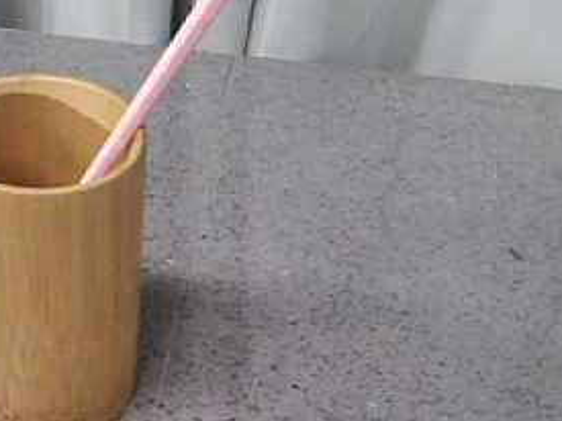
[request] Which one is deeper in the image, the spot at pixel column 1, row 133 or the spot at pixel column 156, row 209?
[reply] The farther one is the spot at pixel column 156, row 209.
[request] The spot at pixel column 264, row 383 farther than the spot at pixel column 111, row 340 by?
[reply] Approximately 2.7 inches.
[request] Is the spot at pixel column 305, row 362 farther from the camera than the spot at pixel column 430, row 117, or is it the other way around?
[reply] The spot at pixel column 430, row 117, by depth.
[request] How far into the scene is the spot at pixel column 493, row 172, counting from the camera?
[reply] Maybe 24.2 inches.
